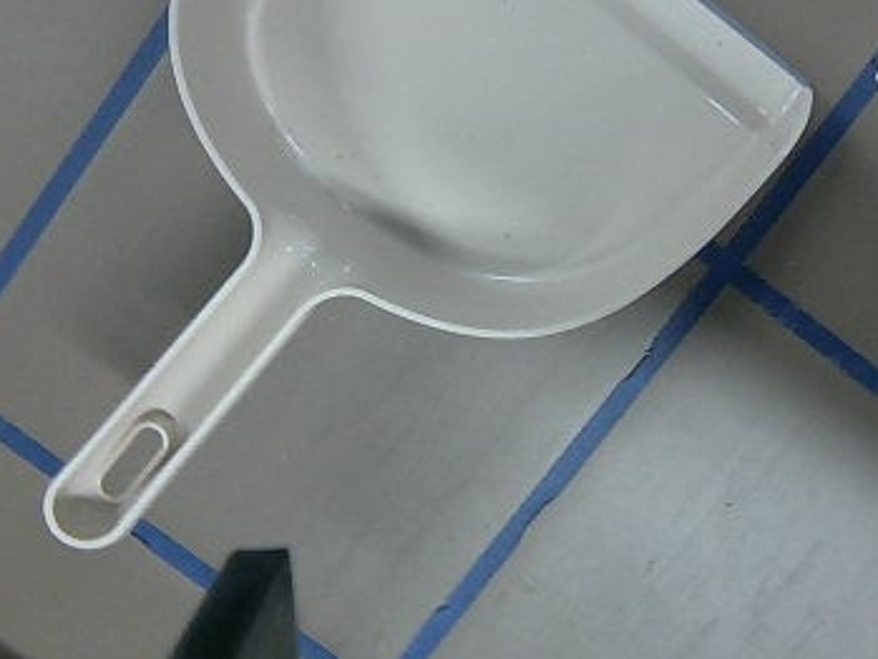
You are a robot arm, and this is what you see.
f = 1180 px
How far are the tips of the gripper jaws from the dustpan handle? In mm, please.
296 mm
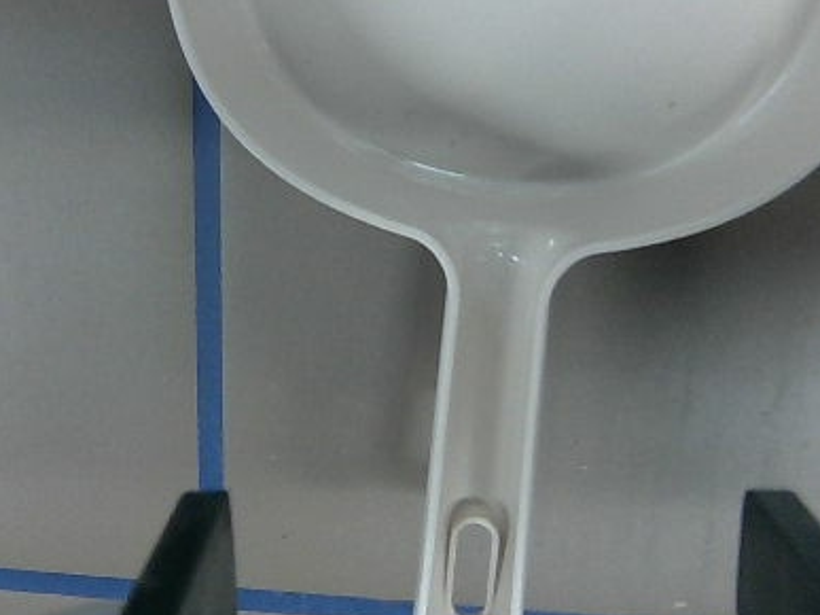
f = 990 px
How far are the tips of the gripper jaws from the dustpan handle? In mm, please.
122 mm
